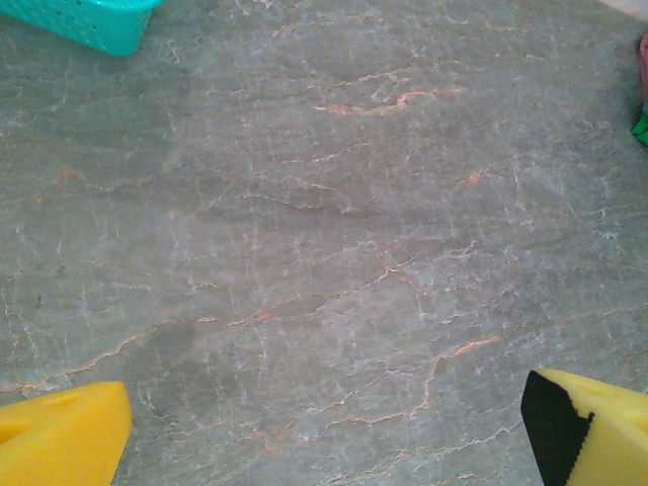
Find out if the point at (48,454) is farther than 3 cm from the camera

yes

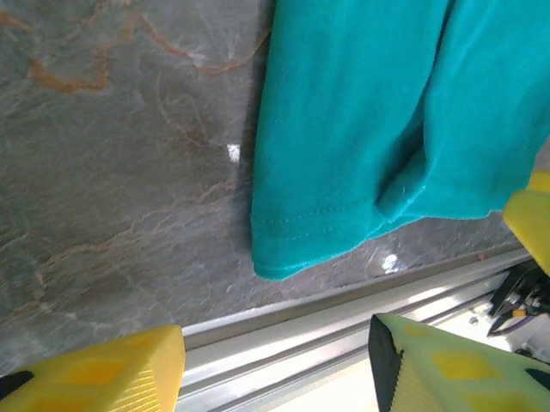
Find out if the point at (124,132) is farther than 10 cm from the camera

no

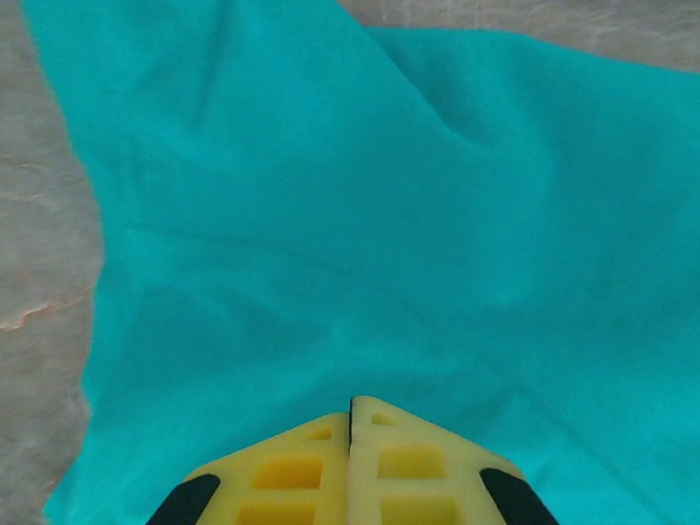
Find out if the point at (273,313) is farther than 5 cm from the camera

yes

